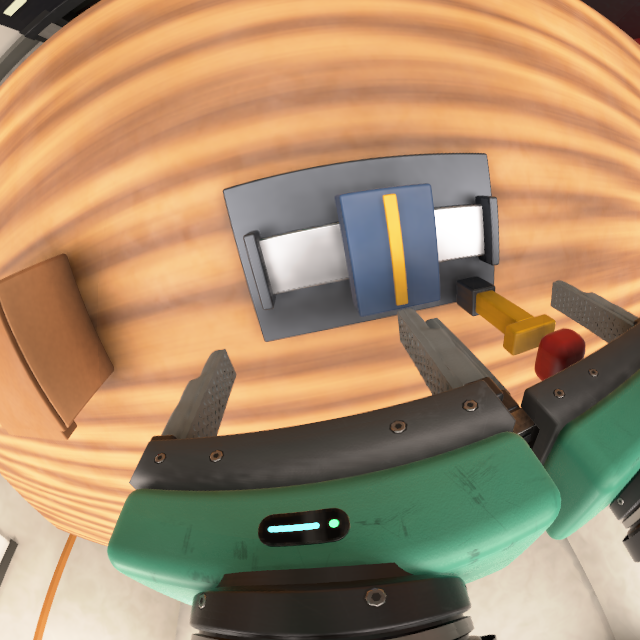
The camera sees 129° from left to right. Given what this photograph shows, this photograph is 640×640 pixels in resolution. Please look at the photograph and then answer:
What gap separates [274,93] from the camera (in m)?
0.154

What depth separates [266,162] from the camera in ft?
0.577

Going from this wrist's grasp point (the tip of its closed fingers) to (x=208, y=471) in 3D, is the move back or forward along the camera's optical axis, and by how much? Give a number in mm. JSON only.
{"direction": "back", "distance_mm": 99}

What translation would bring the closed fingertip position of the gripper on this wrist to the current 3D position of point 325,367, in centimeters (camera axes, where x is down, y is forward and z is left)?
(2.7, 8.3, -0.9)

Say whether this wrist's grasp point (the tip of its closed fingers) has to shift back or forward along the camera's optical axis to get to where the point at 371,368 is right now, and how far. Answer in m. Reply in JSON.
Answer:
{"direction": "forward", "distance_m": 0.087}

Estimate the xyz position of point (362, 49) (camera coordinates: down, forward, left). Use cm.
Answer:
(-20.0, 14.0, -3.1)

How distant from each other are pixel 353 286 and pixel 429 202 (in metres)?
0.070

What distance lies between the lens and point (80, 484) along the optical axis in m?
0.339

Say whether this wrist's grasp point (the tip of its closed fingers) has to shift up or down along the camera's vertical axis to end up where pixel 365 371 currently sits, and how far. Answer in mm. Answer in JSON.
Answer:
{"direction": "down", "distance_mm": 32}

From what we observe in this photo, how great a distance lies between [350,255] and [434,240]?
53 mm

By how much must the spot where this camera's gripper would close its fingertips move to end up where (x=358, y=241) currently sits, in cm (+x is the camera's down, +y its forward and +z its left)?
(-5.9, -0.8, -2.6)

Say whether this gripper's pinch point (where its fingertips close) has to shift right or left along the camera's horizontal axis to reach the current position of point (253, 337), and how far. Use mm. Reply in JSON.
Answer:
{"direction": "left", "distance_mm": 51}

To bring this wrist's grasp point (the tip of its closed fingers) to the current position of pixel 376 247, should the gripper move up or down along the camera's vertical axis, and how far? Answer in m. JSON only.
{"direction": "up", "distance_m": 0.056}

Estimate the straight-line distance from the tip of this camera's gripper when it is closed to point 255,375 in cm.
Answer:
10.5

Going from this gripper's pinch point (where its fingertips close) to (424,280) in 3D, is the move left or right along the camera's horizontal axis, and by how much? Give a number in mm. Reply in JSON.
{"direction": "right", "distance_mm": 69}

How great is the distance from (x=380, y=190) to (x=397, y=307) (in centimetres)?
7.2

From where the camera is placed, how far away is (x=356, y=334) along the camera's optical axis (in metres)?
0.236

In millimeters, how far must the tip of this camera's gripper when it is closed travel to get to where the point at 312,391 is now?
107

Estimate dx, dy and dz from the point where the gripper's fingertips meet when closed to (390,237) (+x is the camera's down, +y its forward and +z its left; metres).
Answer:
(-0.062, -0.010, -0.044)

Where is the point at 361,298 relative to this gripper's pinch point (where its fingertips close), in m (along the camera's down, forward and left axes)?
(-0.028, 0.006, -0.029)
